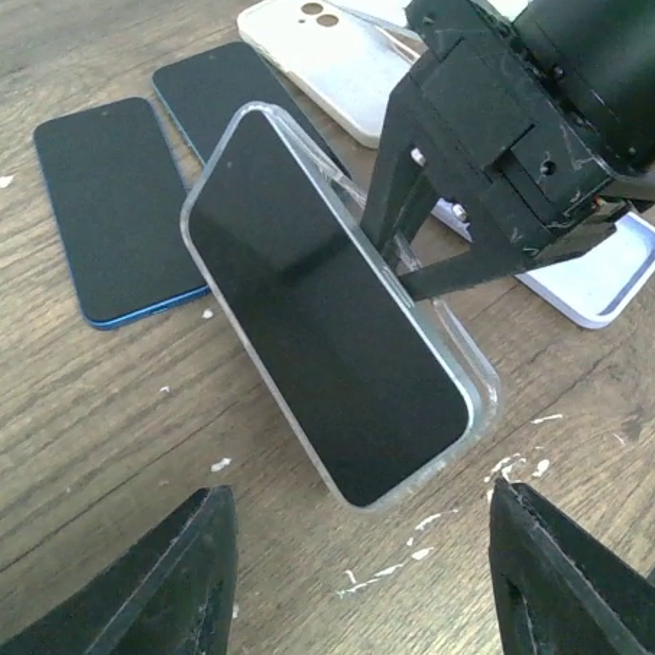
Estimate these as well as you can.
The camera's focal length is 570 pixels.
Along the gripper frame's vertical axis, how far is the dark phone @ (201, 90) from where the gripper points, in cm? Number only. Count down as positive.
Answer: -5.0
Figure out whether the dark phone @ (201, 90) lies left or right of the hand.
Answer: left
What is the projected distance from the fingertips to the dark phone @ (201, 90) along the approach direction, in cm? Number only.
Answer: 30.7
